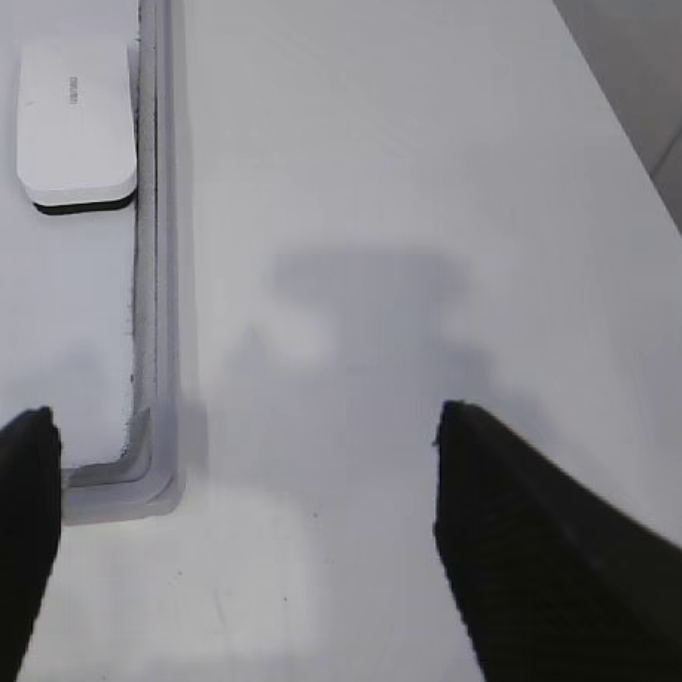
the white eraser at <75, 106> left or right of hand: left
